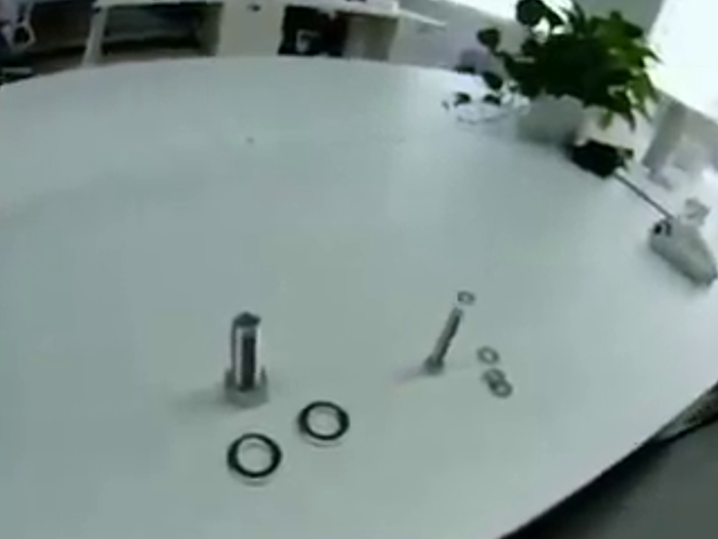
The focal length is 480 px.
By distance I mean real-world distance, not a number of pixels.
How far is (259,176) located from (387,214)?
17.0 cm

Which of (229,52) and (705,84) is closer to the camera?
(705,84)

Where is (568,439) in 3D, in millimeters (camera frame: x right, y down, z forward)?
(171, 133, 340)

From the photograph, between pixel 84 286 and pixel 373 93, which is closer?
pixel 84 286

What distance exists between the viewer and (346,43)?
3733 mm

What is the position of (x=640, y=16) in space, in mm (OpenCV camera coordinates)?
(1753, -1720, 2361)

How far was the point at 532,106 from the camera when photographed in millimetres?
1002

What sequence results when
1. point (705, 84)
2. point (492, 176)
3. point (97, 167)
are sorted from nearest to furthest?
point (97, 167) → point (492, 176) → point (705, 84)

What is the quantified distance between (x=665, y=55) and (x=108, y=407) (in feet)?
10.210

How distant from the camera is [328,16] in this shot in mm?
3810

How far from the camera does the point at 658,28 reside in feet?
7.267

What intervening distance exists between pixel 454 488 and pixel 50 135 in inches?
29.70

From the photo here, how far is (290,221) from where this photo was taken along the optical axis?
1.694 feet

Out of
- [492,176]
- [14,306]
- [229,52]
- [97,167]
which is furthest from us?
[229,52]

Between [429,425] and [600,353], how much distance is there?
0.224 meters

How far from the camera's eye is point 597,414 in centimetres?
36.8

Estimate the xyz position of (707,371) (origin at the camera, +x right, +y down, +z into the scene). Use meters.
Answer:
(0.423, 0.107, 0.453)

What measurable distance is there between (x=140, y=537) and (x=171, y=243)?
294 millimetres

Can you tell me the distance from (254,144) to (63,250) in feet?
1.093

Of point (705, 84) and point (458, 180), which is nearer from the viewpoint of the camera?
point (458, 180)

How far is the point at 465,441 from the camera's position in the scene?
0.324 m

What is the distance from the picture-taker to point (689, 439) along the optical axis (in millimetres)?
370

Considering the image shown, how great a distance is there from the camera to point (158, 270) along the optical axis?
414 millimetres
